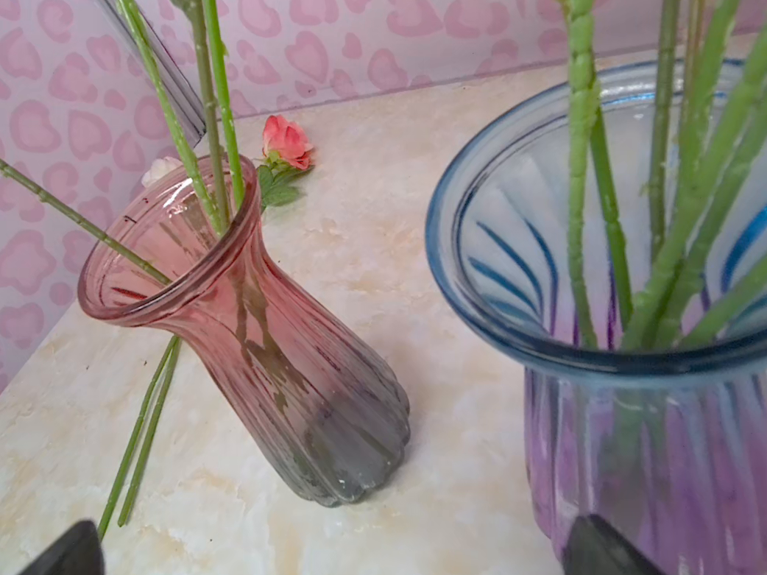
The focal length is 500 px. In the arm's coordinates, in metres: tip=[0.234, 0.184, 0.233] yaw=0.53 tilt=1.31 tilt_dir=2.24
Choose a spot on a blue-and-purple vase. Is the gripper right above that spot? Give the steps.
Blue-and-purple vase: at (650, 447)
Spot straight below the gripper: below the picture
Offset right in the picture: about 0.069 m
Offset up in the picture: about 0.039 m
Picture right, in the arm's axes = (cos(yaw), sin(yaw)) = (cos(0.53), sin(0.53)) = (0.863, 0.506)
Picture up, in the arm's axes = (-sin(yaw), cos(yaw)) = (-0.506, 0.863)
Move = offset right * picture right + offset up * picture up = 0.069 * (0.863, 0.506) + 0.039 * (-0.506, 0.863) = (0.040, 0.069) m
New position = tip + move = (0.234, 0.184) + (0.040, 0.069) = (0.274, 0.253) m
Distance to move = sqrt(0.040^2 + 0.069^2) = 0.080 m
Lined up (within 0.02 m)? 0.080 >= 0.02, so no
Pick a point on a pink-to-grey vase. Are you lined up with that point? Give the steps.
Pink-to-grey vase: at (242, 347)
Spot straight below the gripper: below the picture
Offset right in the picture: about -0.081 m
Offset up in the picture: about 0.118 m
Picture right, in the arm's axes = (cos(yaw), sin(yaw)) = (cos(0.53), sin(0.53)) = (0.863, 0.506)
Picture up, in the arm's axes = (-sin(yaw), cos(yaw)) = (-0.506, 0.863)
Move = offset right * picture right + offset up * picture up = -0.081 * (0.863, 0.506) + 0.118 * (-0.506, 0.863) = (-0.130, 0.061) m
New position = tip + move = (0.234, 0.184) + (-0.130, 0.061) = (0.104, 0.245) m
Distance to move = sqrt((-0.130)^2 + 0.061^2) = 0.144 m
Lined up (within 0.02 m)? 0.144 >= 0.02, so no
